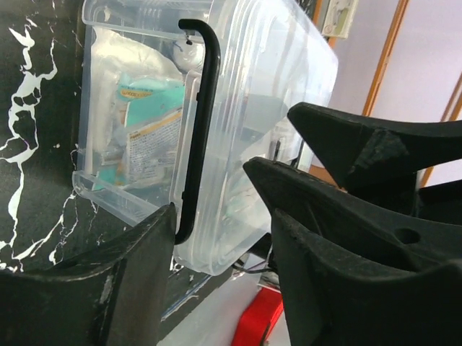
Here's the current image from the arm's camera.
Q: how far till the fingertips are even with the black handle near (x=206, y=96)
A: Around 22 mm forward.
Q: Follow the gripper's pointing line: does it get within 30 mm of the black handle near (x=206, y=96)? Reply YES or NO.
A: NO
